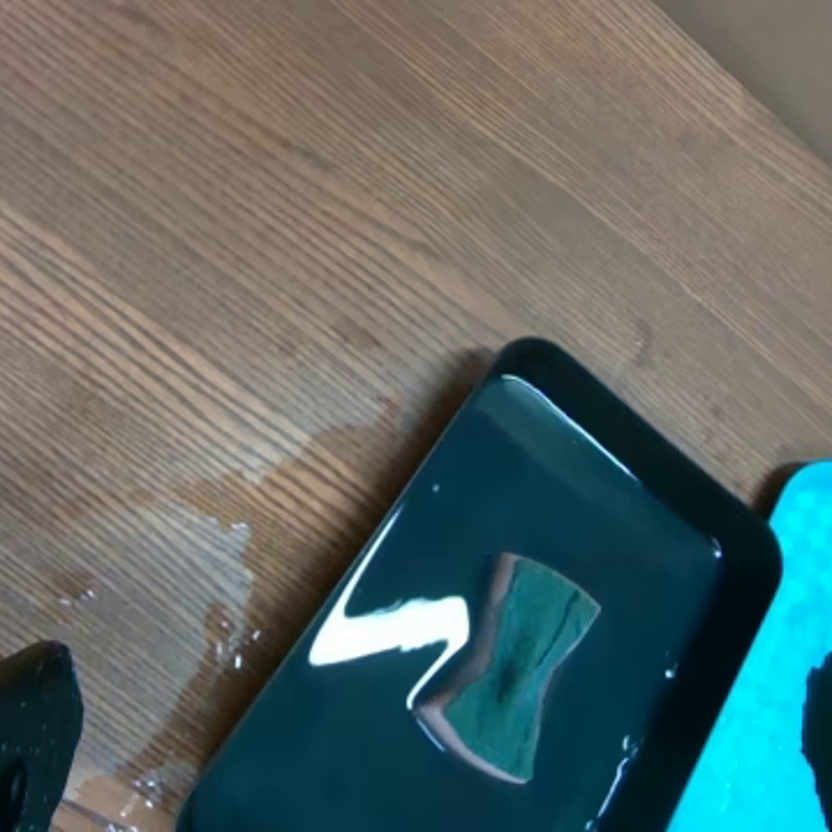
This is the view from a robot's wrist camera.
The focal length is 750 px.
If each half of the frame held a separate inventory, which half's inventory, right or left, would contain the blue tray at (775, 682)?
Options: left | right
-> right
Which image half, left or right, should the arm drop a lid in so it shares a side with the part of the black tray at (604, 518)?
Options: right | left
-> right
